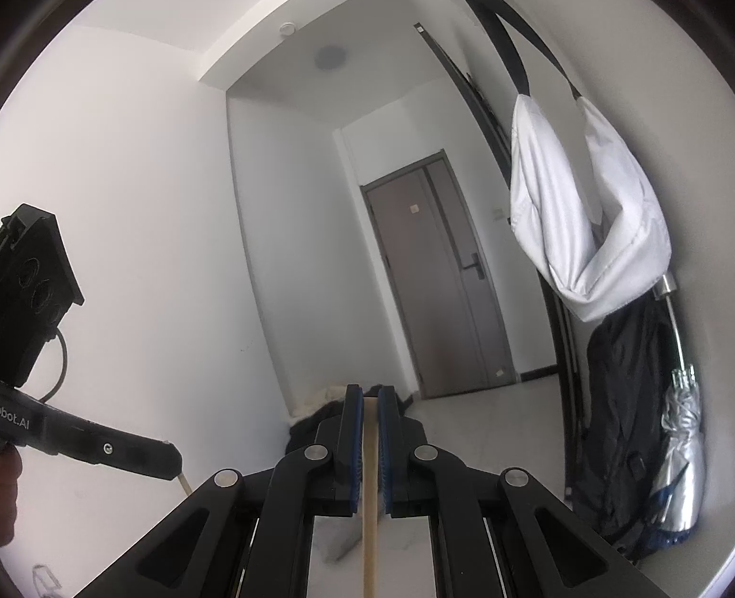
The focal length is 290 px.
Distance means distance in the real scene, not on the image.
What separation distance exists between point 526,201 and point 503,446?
4.470ft

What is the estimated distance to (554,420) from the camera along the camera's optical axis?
126.9 centimetres

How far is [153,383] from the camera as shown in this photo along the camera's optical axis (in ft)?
2.508

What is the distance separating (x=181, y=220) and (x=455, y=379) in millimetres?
2249

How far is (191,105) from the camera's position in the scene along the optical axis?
114.6cm

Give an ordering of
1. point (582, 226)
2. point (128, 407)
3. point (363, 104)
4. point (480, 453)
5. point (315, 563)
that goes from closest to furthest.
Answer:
point (582, 226) < point (128, 407) < point (315, 563) < point (480, 453) < point (363, 104)

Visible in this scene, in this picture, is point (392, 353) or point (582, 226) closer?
point (582, 226)

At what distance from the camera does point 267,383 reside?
3.920ft

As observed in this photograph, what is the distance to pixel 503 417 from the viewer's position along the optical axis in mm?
1581

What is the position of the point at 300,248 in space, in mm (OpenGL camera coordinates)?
(-400, 307, -1721)

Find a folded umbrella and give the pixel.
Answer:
(682, 463)

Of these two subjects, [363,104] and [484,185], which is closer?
[484,185]

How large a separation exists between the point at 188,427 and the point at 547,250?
1.107 metres

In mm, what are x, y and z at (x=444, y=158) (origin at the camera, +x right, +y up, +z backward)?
(635, 1179, -2200)

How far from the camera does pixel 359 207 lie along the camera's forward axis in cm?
256.5

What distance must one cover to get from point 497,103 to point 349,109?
6.103 feet

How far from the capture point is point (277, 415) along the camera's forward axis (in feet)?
3.866

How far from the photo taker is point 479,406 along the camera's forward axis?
187.9 cm

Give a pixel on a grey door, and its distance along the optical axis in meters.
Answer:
(444, 283), 2.318 meters
